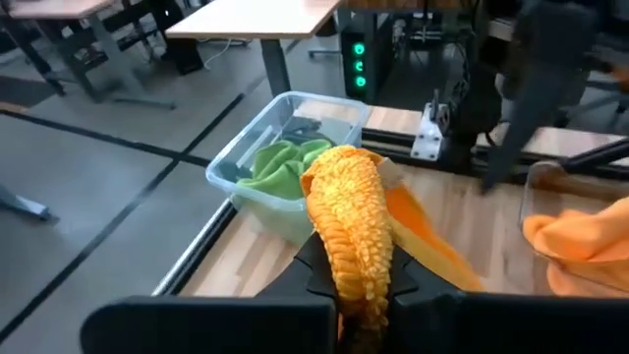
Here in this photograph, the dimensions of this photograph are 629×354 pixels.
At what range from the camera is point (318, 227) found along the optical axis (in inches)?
3.25

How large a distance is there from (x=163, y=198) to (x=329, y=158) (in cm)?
210.1

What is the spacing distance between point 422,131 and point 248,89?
241.6 centimetres

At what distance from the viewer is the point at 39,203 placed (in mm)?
2084

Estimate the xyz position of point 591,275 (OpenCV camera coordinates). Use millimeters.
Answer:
(342, 119, 392)

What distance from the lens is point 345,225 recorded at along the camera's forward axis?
0.259ft

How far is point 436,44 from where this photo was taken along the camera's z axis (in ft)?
8.280

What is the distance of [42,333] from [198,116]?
5.688ft

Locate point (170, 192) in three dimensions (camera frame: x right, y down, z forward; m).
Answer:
(-0.922, 0.079, 2.005)

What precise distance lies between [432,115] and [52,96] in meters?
4.029

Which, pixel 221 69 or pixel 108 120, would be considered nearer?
pixel 108 120

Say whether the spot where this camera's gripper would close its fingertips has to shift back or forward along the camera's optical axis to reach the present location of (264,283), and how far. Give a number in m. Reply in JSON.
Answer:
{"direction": "forward", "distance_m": 0.397}

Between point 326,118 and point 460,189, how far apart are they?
11.00 inches

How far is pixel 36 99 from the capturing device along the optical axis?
3.262m

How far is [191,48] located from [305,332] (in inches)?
142.52

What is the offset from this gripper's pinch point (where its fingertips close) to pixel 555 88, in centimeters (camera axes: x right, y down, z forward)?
(8.9, -5.7, 2.0)

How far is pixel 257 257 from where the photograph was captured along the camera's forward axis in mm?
544

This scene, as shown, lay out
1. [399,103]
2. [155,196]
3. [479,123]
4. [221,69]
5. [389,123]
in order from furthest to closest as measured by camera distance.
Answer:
[221,69] > [399,103] > [155,196] > [389,123] > [479,123]

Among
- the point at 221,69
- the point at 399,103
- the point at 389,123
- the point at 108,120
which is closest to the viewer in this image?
the point at 389,123

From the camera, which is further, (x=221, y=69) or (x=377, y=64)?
(x=221, y=69)

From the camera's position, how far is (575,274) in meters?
0.401

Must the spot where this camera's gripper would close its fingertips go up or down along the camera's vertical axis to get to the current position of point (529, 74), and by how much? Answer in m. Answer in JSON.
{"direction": "up", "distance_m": 0.064}

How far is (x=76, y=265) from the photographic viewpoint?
1.685 metres

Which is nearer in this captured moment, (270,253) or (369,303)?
(369,303)

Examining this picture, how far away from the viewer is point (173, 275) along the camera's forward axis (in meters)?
0.522

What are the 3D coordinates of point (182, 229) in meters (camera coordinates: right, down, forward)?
(-0.746, 0.277, 1.765)

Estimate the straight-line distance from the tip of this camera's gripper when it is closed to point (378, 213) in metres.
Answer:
0.030
